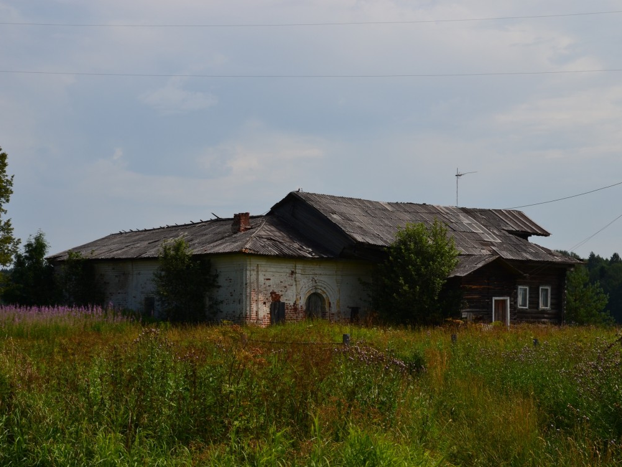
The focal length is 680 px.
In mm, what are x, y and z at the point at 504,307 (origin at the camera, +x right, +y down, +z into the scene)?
(7530, 2875, 26527)

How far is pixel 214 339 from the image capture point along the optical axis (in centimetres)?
973

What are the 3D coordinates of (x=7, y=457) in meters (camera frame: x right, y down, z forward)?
(-3.13, 2.32, 6.97)

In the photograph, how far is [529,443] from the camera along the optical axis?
796cm

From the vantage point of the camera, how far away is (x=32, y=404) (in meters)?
7.48

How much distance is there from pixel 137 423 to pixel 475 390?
506cm

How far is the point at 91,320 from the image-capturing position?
19.8 m

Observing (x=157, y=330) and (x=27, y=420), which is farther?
(x=157, y=330)

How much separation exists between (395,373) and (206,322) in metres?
13.7

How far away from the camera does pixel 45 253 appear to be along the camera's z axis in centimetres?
3322

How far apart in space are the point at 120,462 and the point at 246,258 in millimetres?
16280

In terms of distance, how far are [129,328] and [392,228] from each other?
13.1m

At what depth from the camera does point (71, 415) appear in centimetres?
746

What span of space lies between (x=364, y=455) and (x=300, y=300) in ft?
58.5

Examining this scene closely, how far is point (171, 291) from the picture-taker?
24.1 m

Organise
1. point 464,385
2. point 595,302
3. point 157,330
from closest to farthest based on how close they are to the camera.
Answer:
point 157,330
point 464,385
point 595,302

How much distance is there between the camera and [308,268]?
2478 cm

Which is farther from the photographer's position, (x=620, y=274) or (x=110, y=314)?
(x=620, y=274)

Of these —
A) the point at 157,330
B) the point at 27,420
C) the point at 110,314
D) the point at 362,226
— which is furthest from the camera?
the point at 362,226

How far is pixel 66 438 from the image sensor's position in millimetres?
6914

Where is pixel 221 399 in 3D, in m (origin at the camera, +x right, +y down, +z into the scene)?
(-1.00, 1.85, 7.58)

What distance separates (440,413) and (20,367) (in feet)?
18.0
